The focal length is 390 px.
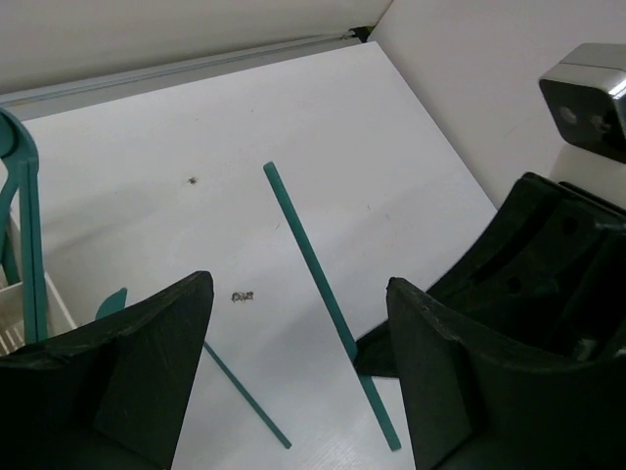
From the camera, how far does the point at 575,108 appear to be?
164 mm

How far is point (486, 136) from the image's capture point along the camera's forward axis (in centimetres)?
73.8

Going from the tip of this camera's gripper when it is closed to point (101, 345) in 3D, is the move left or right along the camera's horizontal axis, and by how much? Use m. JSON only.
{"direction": "left", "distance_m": 0.036}

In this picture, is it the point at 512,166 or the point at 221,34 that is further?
the point at 512,166

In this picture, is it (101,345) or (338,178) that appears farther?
(338,178)

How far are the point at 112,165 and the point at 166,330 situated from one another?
0.436 m

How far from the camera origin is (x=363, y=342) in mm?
189

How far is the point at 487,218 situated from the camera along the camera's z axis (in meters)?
0.752

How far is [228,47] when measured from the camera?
0.625 meters

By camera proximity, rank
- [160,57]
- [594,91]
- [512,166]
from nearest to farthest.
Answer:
[594,91], [160,57], [512,166]

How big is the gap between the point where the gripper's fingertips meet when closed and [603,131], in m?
0.143

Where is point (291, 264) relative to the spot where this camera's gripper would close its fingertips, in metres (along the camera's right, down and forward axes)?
(-0.023, 0.020, 0.380)

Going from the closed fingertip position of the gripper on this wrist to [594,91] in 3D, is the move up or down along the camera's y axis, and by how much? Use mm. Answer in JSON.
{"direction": "up", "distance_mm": 74}

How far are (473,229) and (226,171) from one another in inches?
18.44

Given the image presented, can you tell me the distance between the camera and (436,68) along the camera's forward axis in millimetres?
753

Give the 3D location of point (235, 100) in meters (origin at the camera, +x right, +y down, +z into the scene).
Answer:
(-0.120, -0.212, 0.589)

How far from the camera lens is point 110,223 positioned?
1.461 feet

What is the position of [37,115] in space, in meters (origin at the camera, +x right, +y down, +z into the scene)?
(-0.332, -0.149, 0.458)

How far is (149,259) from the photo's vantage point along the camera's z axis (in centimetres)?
44.9

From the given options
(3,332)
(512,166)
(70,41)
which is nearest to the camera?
(3,332)

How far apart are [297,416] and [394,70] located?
0.684 metres

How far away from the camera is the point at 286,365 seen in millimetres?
475

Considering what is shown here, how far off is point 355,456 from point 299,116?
0.505 metres

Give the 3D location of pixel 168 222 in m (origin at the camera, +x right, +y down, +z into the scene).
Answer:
(-0.179, -0.019, 0.475)

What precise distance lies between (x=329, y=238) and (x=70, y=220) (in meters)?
0.330

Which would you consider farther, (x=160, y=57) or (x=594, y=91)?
(x=160, y=57)

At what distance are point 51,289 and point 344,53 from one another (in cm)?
67.8
